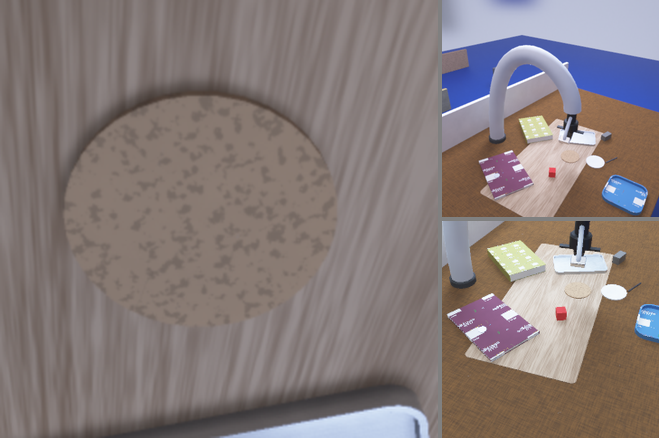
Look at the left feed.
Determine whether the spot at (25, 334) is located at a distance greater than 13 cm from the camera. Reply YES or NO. YES
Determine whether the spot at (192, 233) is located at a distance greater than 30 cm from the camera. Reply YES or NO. NO
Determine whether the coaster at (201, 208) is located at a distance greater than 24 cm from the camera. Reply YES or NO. NO
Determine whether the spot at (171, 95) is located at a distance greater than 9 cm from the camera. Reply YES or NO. YES
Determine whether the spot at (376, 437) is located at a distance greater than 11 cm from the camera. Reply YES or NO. YES
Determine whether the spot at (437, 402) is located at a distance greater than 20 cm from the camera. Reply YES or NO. YES
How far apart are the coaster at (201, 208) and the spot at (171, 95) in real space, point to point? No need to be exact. approx. 4 cm
